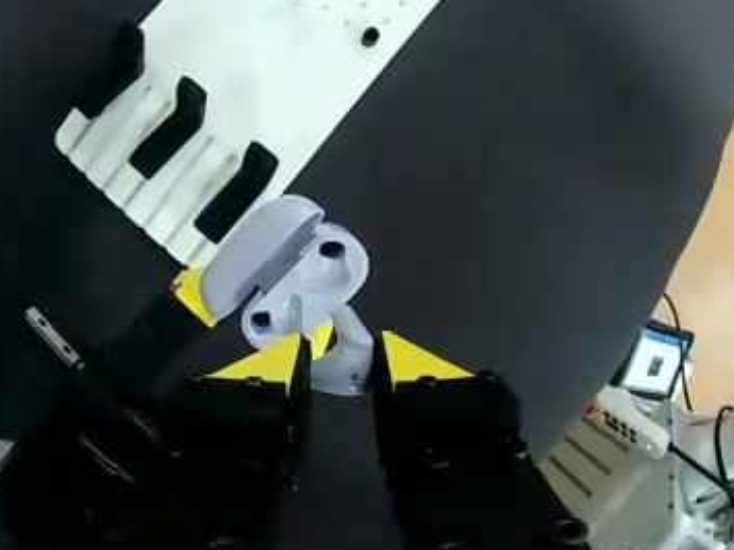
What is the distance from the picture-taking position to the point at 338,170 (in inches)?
11.27

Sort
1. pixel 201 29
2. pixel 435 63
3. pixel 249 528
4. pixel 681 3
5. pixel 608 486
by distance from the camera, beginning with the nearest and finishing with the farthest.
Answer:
pixel 249 528, pixel 201 29, pixel 435 63, pixel 681 3, pixel 608 486

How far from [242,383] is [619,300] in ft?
1.163

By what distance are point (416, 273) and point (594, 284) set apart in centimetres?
15.9

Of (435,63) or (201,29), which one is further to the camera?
(435,63)

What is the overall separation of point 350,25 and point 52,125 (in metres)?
0.235

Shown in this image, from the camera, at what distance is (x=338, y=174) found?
0.287m

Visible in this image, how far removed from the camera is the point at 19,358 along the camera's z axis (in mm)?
274

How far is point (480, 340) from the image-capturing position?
324 mm

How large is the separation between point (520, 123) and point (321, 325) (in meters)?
0.241

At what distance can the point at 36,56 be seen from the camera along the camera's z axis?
0.235 m

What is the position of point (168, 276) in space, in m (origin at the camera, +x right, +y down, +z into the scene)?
(-0.136, 0.005, 0.282)

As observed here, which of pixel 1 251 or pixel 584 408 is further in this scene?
pixel 584 408

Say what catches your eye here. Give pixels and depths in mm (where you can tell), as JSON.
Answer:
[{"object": "earbud", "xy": [338, 325]}, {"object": "case", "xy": [284, 263], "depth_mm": 137}]

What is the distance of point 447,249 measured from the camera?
0.308 metres

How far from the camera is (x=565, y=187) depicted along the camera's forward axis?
316 millimetres

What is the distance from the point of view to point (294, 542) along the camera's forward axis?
331 millimetres

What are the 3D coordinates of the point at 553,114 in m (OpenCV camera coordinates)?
(0.148, -0.119, 0.304)
